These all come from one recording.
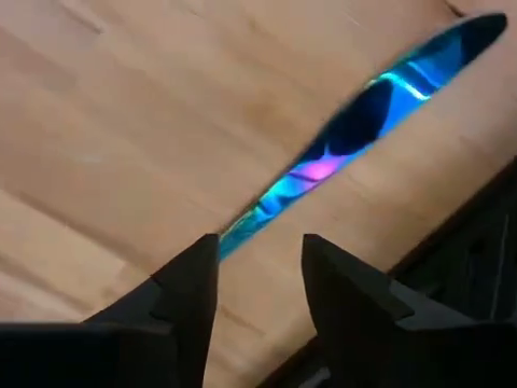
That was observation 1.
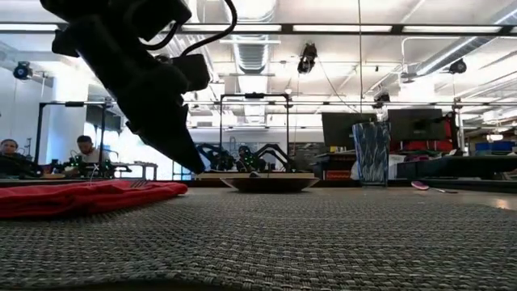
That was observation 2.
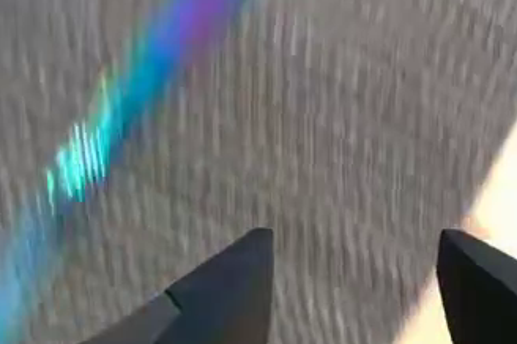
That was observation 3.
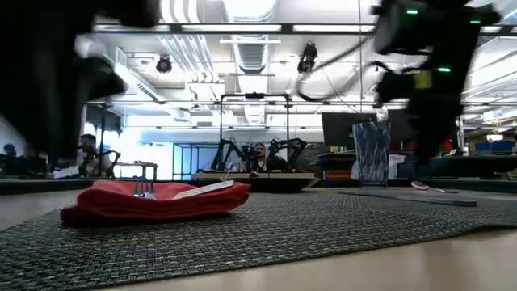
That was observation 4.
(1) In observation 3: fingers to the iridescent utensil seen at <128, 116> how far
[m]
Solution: 0.085
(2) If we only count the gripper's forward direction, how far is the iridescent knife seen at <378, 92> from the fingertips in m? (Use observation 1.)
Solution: 0.051
